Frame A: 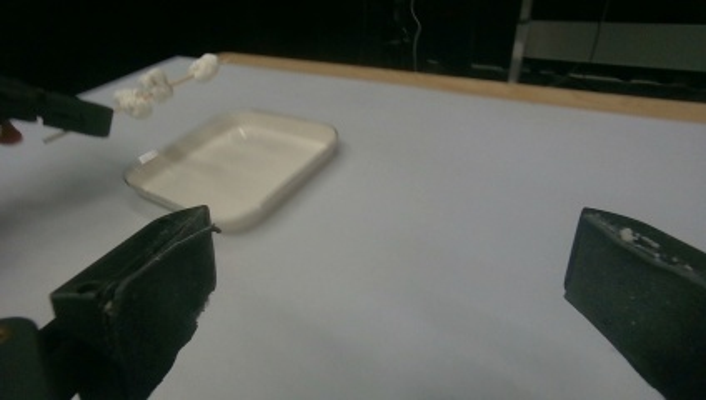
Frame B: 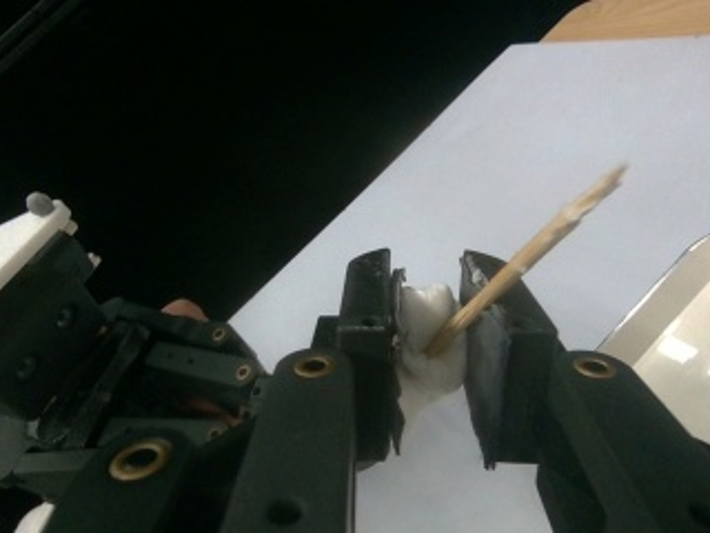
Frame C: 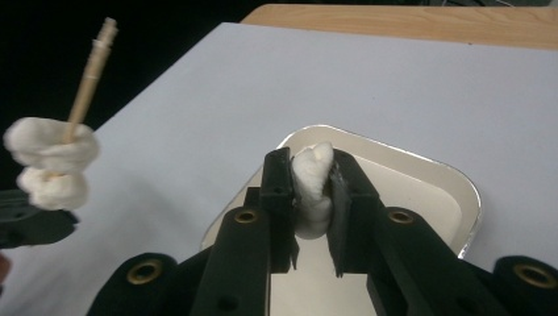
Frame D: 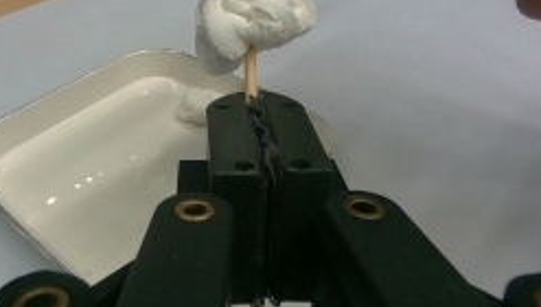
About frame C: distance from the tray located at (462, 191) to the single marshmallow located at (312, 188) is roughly 0.136 metres
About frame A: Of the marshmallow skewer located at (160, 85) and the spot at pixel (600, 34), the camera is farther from the spot at pixel (600, 34).
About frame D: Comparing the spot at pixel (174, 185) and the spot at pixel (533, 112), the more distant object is the spot at pixel (533, 112).
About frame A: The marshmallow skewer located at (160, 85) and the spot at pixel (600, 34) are 1.635 metres apart.
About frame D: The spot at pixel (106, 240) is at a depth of 0.213 metres.
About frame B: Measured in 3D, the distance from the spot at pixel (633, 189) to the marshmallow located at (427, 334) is 0.245 metres.
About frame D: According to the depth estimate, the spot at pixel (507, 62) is 0.361 metres from the camera.
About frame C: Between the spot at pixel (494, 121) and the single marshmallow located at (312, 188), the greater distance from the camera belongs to the spot at pixel (494, 121).
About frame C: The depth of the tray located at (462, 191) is 0.177 metres.
